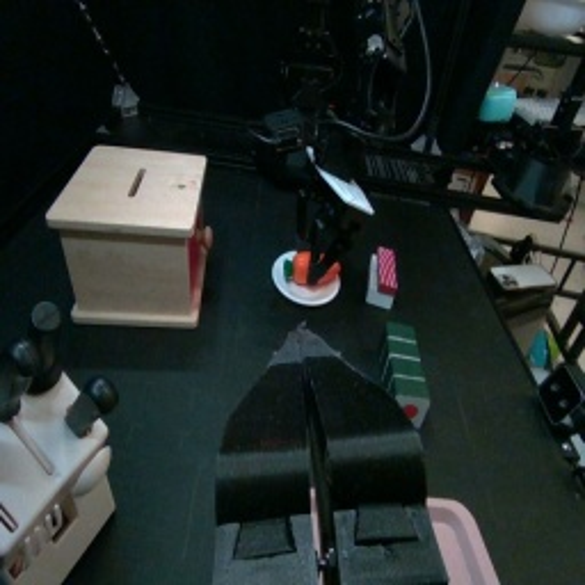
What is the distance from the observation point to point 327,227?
0.503 m
